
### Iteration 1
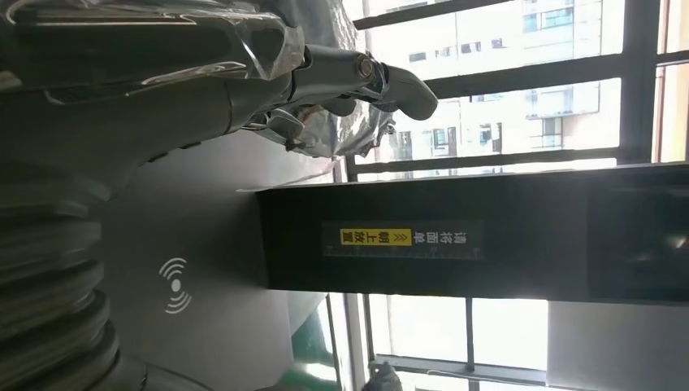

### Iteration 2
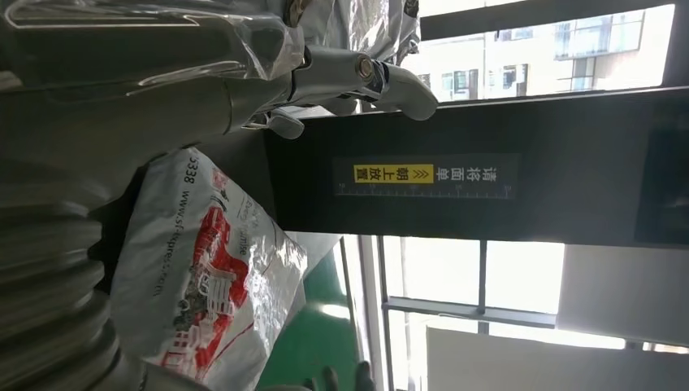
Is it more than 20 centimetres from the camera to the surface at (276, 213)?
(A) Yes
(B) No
A
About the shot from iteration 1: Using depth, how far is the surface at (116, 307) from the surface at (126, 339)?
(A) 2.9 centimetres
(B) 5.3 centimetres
A
